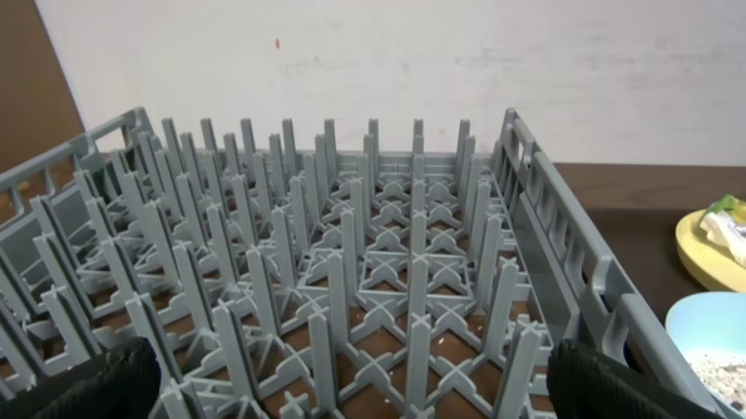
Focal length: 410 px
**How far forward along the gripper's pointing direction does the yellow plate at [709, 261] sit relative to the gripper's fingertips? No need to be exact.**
Roughly 10in.

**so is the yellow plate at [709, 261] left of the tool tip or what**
no

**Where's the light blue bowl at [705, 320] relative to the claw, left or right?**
Looks like right.

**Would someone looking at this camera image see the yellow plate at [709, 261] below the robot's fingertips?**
No.

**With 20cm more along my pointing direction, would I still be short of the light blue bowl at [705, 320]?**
no

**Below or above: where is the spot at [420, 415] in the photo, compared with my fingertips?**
In the photo, the spot at [420, 415] is below the fingertips.

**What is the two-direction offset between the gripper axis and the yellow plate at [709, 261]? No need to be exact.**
Move the gripper 13in to the right and 5in down.

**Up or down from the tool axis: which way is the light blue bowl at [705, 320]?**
Go down.

